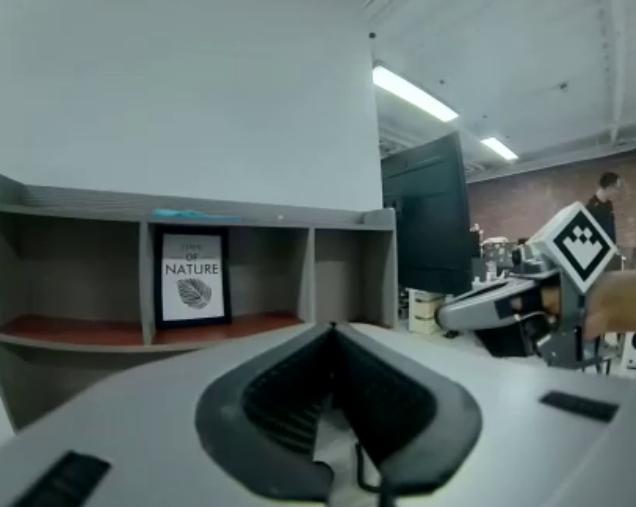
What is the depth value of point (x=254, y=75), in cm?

Roughly 51.6 cm.

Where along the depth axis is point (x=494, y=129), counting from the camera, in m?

Roughly 2.676 m.

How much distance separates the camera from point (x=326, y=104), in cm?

Roughly 63.7 cm.

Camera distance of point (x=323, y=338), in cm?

Roughly 10.7 cm.

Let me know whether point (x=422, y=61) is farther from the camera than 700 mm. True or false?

True.

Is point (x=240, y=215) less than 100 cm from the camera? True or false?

True.

